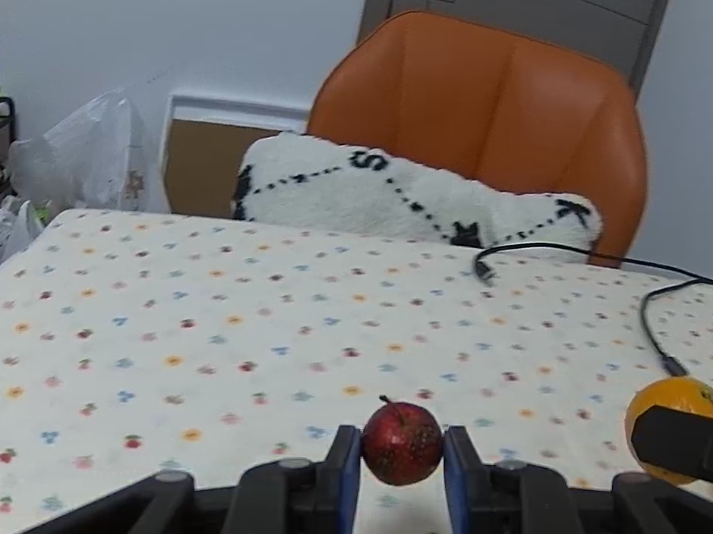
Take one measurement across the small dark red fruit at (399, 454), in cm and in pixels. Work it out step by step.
Real size ≈ 2.3 cm
Endpoints: (391, 485), (413, 404)
Size in the image = sqrt((413 - 391)^2 + (485 - 404)^2) = 84 px
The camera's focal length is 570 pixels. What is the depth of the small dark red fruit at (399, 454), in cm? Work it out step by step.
Depth = focal length * real size / size in the image = 570 * 2.3 / 84 = 15.6 cm
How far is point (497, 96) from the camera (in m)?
0.77
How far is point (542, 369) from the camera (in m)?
0.32
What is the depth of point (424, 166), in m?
0.72
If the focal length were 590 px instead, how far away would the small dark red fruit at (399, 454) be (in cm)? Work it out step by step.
Depth = focal length * real size / size in the image = 590 * 2.3 / 84 = 16.2 cm
